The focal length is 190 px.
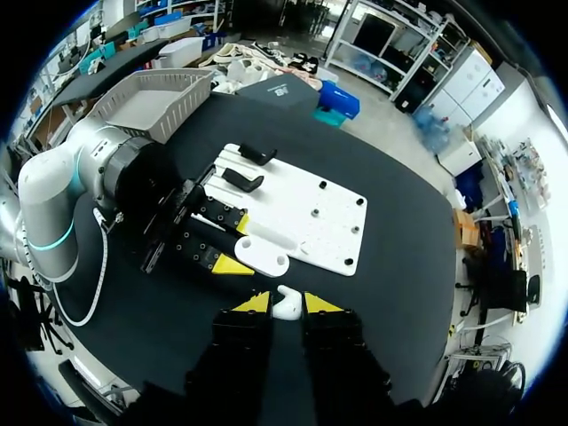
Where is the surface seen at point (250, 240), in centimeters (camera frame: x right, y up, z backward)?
(-3.3, -1.6, -16.2)

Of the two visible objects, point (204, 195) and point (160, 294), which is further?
point (160, 294)

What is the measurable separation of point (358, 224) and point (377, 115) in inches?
89.68

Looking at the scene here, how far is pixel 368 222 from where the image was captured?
347 mm

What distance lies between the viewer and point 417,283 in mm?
328

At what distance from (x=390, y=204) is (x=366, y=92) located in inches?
105.13

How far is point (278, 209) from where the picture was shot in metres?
0.306

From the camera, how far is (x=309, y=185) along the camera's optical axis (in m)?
0.334

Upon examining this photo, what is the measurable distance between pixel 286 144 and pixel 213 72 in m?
0.272

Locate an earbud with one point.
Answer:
[286,307]

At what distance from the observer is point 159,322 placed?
0.212 meters

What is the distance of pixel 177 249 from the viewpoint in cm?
15.4

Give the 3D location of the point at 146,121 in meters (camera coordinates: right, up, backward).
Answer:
(-0.360, 0.260, -0.323)

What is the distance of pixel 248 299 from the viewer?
0.259 m

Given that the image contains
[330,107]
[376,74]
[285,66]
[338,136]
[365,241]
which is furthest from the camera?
[376,74]

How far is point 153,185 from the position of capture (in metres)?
0.129

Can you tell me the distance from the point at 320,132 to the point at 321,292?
0.350 meters

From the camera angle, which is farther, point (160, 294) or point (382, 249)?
point (382, 249)
